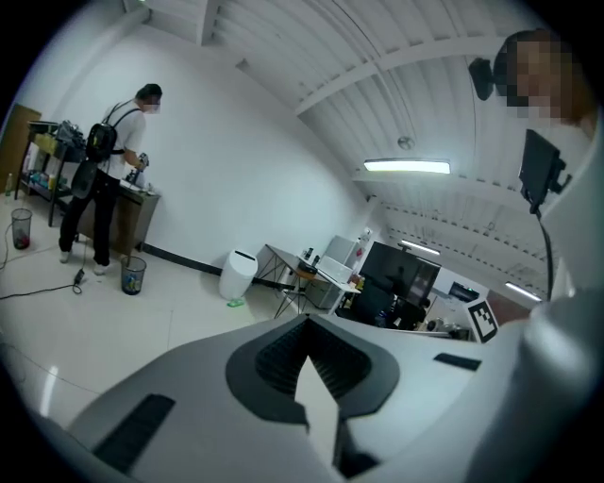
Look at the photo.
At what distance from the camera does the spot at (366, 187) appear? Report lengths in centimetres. approximately 314.6 cm
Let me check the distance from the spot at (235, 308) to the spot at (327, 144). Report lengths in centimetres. approximately 289.8 cm
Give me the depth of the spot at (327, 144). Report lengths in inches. approximately 88.2 in
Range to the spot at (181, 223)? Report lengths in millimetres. approximately 1452 mm
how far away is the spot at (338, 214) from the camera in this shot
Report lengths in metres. approximately 2.931 m
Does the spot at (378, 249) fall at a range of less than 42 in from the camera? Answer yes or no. no
